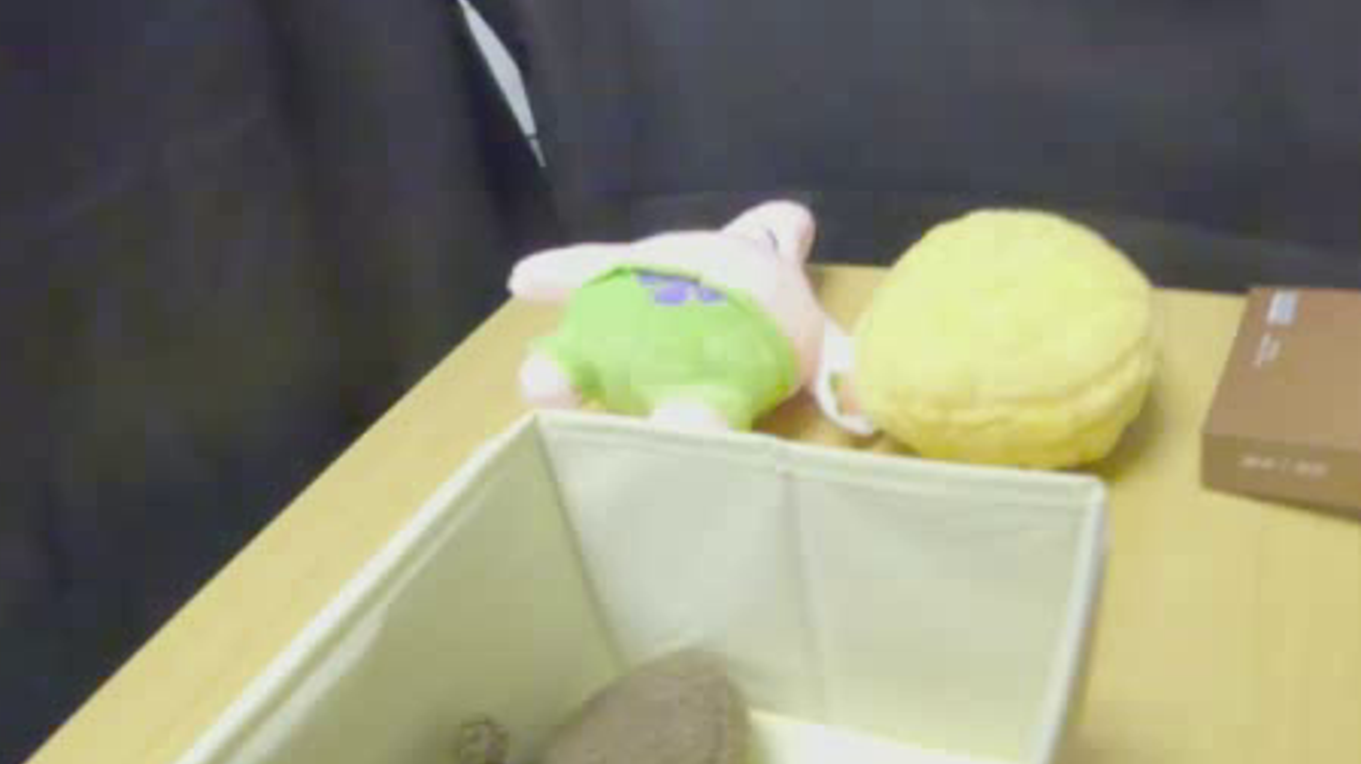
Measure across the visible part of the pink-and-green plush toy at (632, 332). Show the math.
Real size ≈ 17.5 cm
Opposite edges: (531, 348), (816, 305)
Size in pixels = √((816 - 531)² + (348 - 305)²) = 288 px
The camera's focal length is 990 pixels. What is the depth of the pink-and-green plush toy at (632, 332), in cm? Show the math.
Distance from the camera = focal length × real size / size in pixels = 990 × 17.5 / 288 = 60.2 cm
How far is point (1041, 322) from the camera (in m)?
0.47
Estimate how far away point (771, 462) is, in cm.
31.0
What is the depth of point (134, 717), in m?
0.54
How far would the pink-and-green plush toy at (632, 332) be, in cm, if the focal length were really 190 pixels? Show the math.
Distance from the camera = focal length × real size / size in pixels = 190 × 17.5 / 288 = 11.5 cm
